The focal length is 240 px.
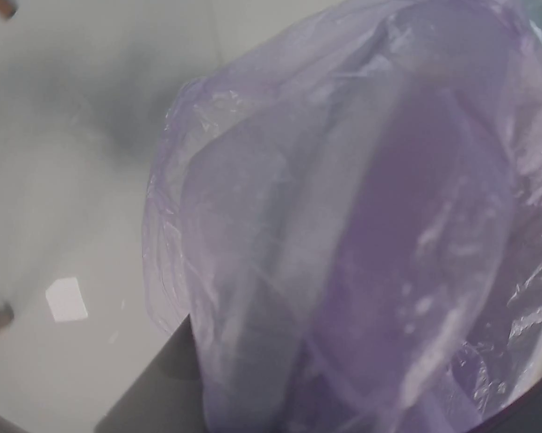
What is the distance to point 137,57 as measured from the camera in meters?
0.224

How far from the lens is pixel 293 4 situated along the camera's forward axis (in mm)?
278

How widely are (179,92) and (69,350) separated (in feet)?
1.194

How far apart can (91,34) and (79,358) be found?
42.9 centimetres

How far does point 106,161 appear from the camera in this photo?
9.09 inches

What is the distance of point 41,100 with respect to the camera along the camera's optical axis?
0.629 feet

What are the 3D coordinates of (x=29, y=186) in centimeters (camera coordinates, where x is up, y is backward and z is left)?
(1.9, -20.2, 28.6)

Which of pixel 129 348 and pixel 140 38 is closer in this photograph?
pixel 140 38

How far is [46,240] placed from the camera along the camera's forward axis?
0.712 ft

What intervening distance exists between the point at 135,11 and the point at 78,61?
0.104 meters

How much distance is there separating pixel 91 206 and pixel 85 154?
0.061 m

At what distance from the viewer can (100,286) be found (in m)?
0.244

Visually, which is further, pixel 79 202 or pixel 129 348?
pixel 129 348

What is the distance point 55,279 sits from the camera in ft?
0.738

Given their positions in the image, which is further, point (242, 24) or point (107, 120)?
point (242, 24)

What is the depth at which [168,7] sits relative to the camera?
0.736ft

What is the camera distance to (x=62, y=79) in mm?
197

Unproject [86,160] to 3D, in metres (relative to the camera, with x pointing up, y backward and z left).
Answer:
(0.055, -0.223, 0.211)

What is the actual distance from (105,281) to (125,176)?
0.128 meters

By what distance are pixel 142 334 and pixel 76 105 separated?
11.51 inches

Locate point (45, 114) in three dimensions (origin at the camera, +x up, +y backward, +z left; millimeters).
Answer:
(110, -197, 274)
